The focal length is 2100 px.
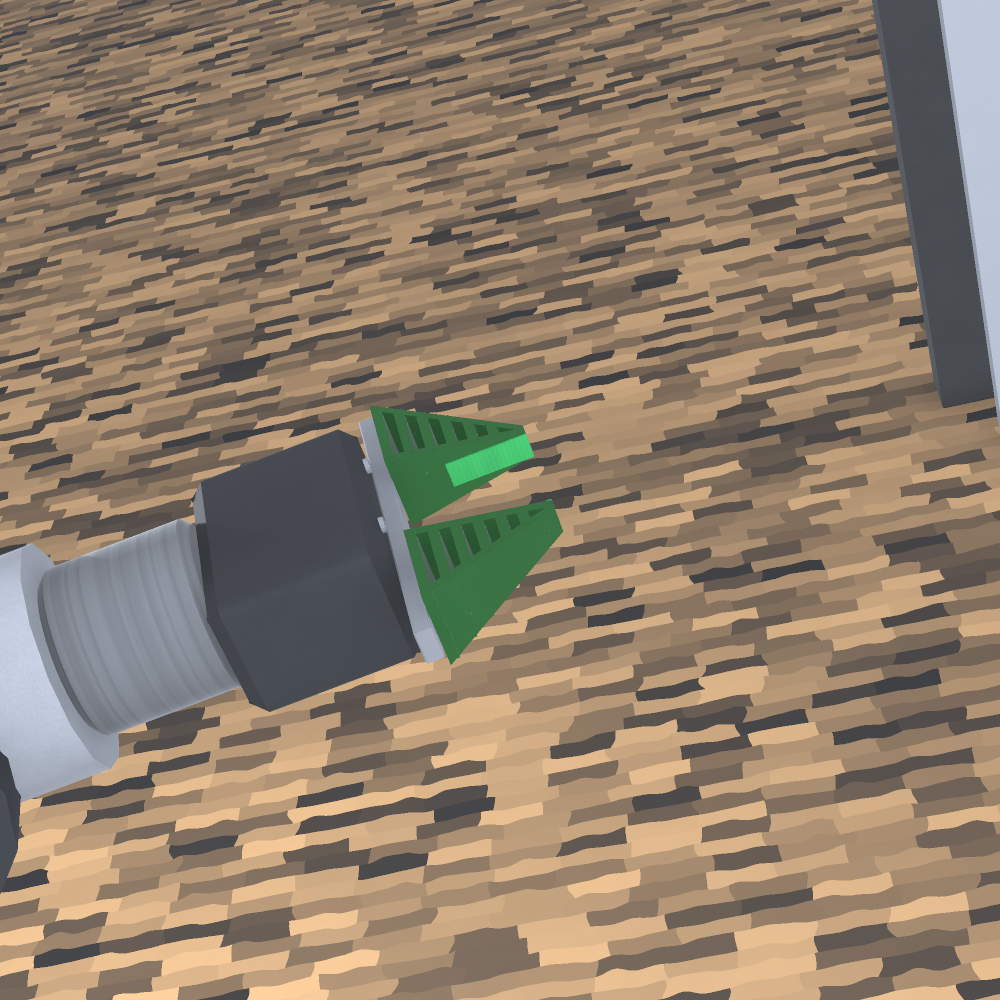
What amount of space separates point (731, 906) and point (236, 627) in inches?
55.39

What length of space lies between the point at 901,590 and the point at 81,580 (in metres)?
1.722

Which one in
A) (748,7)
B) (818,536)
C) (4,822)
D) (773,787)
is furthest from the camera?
(748,7)

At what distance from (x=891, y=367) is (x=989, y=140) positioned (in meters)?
0.455

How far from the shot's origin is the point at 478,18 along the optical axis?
3965 mm

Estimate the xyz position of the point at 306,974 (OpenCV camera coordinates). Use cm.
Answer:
(-18.6, 45.7, 202.1)

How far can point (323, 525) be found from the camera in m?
0.635

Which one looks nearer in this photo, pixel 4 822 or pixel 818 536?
pixel 4 822

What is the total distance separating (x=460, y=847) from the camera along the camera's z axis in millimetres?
2112

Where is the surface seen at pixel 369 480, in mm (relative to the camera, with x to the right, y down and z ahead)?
(-41, -6, 659)

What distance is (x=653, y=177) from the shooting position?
3231 mm

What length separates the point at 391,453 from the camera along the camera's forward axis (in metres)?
0.670

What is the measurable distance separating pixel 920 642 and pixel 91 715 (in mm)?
1651

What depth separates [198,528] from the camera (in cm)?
66.2

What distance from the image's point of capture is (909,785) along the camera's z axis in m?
2.024

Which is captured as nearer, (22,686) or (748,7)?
(22,686)

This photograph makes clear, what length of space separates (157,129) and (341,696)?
6.099 ft

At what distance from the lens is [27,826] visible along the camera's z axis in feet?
7.598

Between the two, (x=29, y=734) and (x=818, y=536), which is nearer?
(x=29, y=734)

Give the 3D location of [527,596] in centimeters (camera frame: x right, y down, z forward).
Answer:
(3.2, 11.2, 243.0)

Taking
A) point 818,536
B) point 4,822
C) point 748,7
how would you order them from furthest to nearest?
point 748,7 > point 818,536 > point 4,822

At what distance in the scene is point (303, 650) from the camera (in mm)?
630

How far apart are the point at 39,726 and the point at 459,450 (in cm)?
15.6
